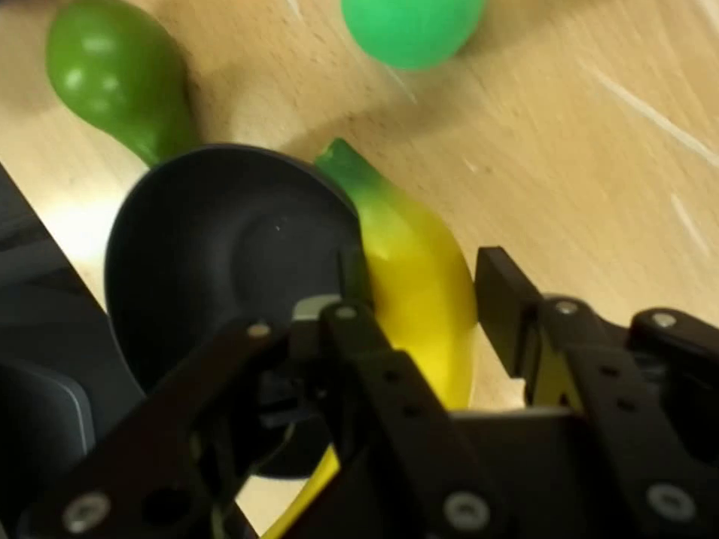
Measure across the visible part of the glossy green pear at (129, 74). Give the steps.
Actual size ≈ 6.4 cm
Edge pixels: (94, 125), (163, 28)
Size in pixels = √((163 − 94)² + (125 − 28)²) = 119 px
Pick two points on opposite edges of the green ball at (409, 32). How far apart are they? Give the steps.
Actual size ≈ 5.3 cm
Edge pixels: (351, 32), (472, 32)
Size in pixels = 472 − 351 = 121 px
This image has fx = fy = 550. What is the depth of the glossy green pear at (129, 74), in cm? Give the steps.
Distance = focal length × actual size ÷ size in pixels = 550 × 6.4 ÷ 119 = 29.6 cm
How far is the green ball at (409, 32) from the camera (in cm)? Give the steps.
Distance = focal length × actual size ÷ size in pixels = 550 × 5.3 ÷ 121 = 24.1 cm
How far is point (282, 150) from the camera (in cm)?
32.6
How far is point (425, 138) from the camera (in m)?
0.29
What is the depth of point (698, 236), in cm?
24.4
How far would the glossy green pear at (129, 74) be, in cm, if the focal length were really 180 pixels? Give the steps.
Distance = focal length × actual size ÷ size in pixels = 180 × 6.4 ÷ 119 = 9.7 cm
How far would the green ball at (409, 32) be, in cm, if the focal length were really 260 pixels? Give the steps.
Distance = focal length × actual size ÷ size in pixels = 260 × 5.3 ÷ 121 = 11.4 cm
